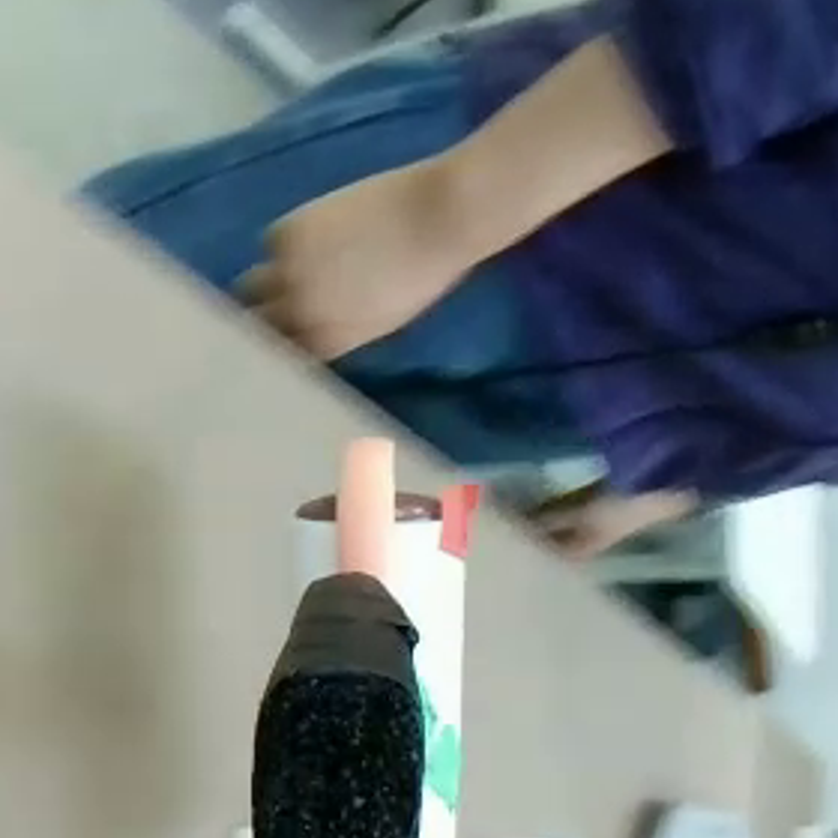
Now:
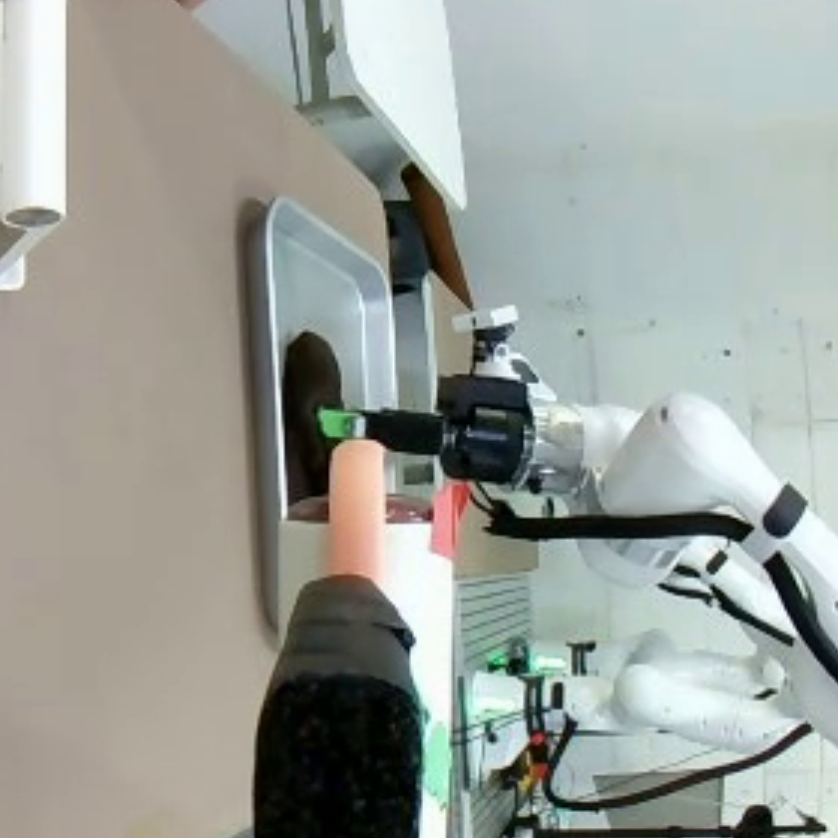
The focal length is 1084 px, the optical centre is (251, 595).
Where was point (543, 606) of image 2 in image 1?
out of view
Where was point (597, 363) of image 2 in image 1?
out of view
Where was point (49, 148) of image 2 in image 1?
out of view
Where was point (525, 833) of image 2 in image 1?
out of view
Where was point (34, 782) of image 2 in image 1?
out of view
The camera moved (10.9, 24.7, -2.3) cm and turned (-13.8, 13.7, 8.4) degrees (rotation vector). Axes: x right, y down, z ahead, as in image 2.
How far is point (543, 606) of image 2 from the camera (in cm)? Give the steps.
In image 1: out of view, so can't triangulate
Estimated depth ≈ 322.2 cm
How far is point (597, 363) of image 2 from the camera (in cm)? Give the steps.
In image 1: out of view, so can't triangulate
Estimated depth ≈ 356.5 cm
